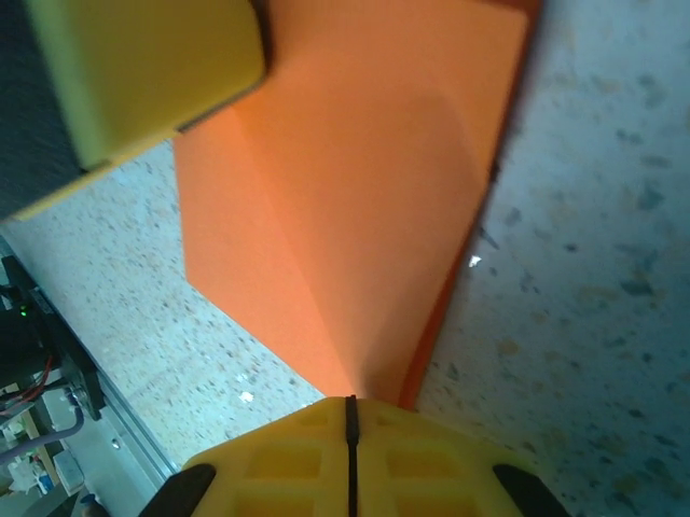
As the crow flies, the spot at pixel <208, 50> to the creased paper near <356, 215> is 4 cm.
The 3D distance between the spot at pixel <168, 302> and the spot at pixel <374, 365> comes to 11 cm.
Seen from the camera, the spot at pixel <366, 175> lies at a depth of 8 cm.
